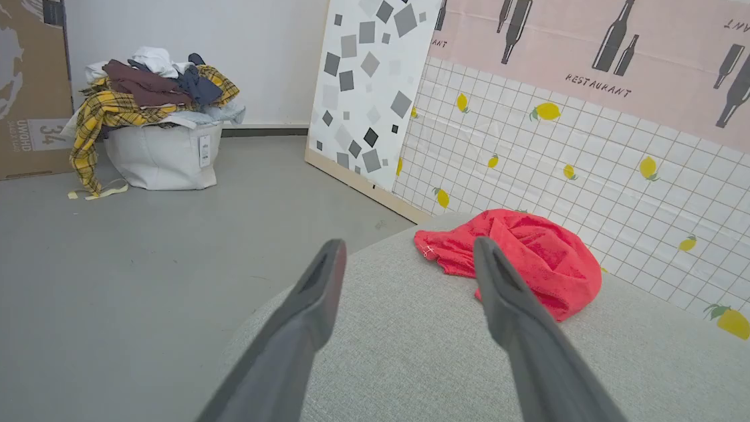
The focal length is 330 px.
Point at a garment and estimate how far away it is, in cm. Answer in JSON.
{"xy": [155, 91], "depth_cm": 94.3}
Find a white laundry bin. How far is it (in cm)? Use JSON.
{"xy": [158, 159], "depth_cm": 105.2}
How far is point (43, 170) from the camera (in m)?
1.02
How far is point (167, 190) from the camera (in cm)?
113.3
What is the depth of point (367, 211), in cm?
134.0
